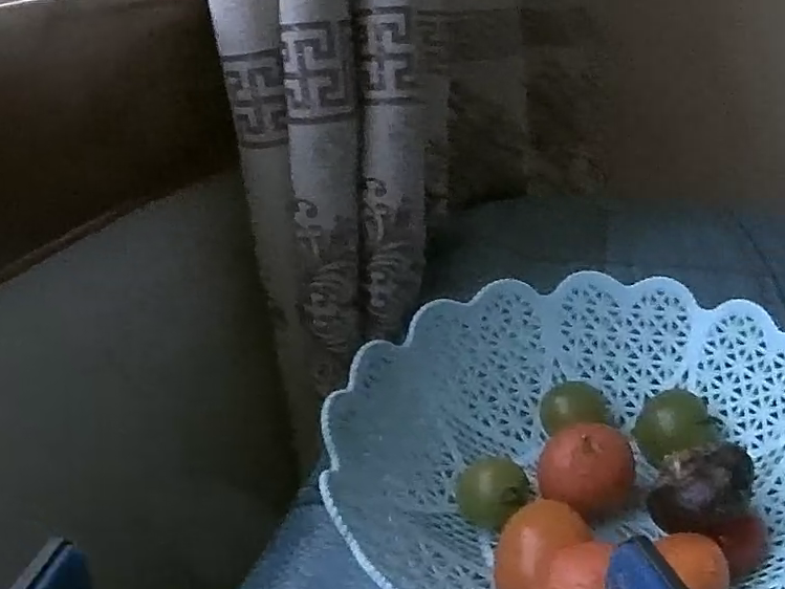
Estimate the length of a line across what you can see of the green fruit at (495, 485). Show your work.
Actual size ≈ 2.8 cm
Endpoints: (463, 515), (518, 465)
Apparent size = √((518 − 463)² + (515 − 465)²) = 74 px
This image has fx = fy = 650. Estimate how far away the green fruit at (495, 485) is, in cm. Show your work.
Depth = focal length × actual size ÷ apparent size = 650 × 2.8 ÷ 74 = 24.6 cm
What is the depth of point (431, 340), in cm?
28.5
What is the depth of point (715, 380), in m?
0.261
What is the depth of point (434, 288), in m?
0.401
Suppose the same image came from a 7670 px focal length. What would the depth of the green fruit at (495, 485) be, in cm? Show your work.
Depth = focal length × actual size ÷ apparent size = 7670 × 2.8 ÷ 74 = 290.2 cm
